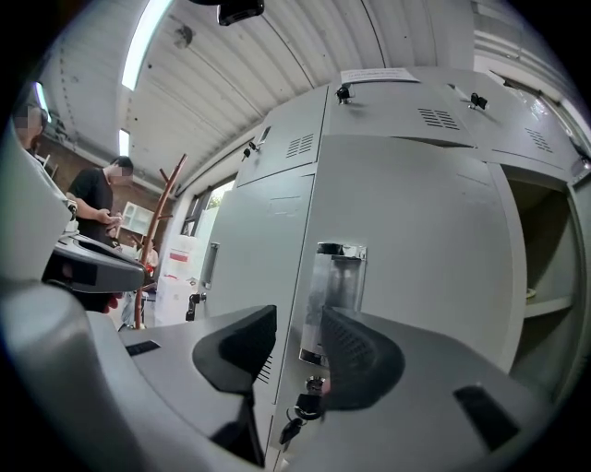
estimated depth of the spot at (386,323) (millimeters): 65
estimated depth of the spot at (189,155) (millimeters): 2198
line length the spot at (292,223) to the spot at (379,216) (millimeters): 132
estimated 3D distance, the spot at (200,217) to the spot at (425,206) (millimeters): 3441
spatial distance the spot at (174,223) to the spot at (189,155) (millimeters): 1818
the spot at (174,223) depth (millimeters): 2932
closer to viewer the spot at (200,217) vs the spot at (425,206): spot at (425,206)
